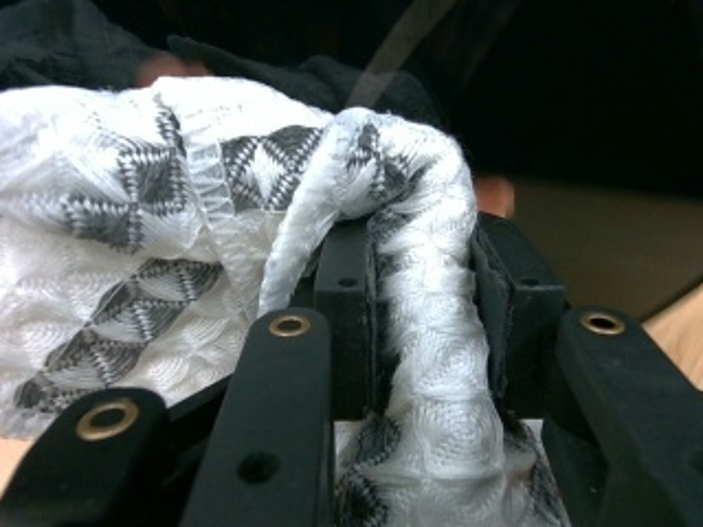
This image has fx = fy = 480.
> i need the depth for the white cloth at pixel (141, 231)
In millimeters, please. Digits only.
95
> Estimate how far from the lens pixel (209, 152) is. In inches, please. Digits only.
3.8
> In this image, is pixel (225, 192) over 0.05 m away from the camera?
yes
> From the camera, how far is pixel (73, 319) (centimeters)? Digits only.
10.3
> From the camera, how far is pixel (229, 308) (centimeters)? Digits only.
10.8
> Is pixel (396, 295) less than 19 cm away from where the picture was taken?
yes
